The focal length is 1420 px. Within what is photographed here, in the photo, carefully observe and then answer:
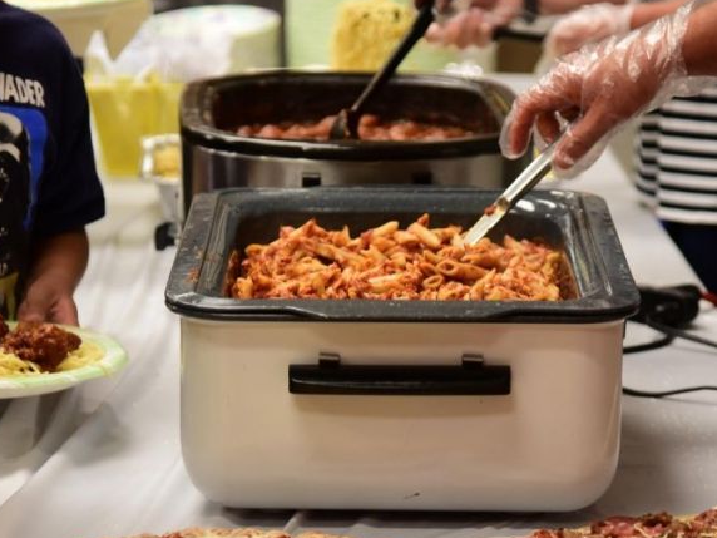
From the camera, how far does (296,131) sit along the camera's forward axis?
93.0 inches

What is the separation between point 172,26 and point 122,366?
1.79 metres

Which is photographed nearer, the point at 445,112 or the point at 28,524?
the point at 28,524

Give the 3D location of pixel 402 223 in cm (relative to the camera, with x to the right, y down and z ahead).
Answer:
(6, -6, 179)

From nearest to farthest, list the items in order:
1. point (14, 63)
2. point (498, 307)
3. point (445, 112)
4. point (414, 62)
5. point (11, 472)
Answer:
point (498, 307)
point (11, 472)
point (14, 63)
point (445, 112)
point (414, 62)

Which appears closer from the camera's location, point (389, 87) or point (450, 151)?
point (450, 151)

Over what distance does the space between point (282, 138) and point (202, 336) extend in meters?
0.69

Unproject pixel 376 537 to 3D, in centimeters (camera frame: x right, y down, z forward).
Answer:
(2, 28, 146)

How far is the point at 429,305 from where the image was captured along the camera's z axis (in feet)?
4.54

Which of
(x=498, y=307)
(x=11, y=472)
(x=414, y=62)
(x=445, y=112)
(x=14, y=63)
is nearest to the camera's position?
(x=498, y=307)

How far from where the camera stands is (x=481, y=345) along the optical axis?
4.56ft

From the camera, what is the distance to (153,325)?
2100mm

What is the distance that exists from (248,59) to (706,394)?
1.66 m

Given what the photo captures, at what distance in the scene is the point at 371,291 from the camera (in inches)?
61.2

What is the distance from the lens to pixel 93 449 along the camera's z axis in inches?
65.8

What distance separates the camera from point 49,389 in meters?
1.56

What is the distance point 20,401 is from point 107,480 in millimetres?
241

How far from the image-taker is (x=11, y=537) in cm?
144

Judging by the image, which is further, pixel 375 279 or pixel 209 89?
pixel 209 89

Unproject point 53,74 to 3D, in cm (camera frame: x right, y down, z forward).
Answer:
(-44, -28, 206)

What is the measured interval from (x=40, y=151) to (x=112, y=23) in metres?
0.85

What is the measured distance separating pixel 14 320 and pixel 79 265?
0.13 meters

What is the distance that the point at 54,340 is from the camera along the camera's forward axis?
1.68 m
